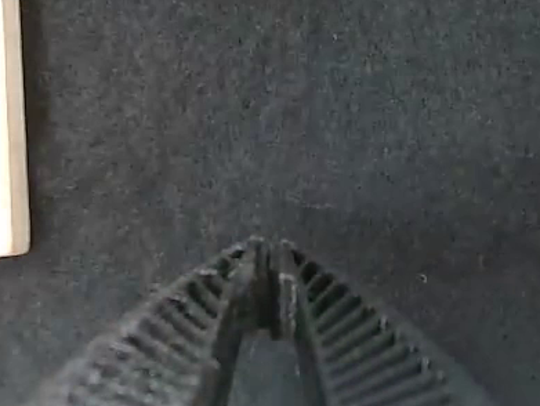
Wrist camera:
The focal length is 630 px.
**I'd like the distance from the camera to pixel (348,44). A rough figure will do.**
The depth is 13 cm.

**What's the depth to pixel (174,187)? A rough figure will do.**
I'd estimate 14 cm.

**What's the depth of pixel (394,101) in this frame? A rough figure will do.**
Depth: 13 cm.

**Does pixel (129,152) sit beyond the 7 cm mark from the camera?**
Yes

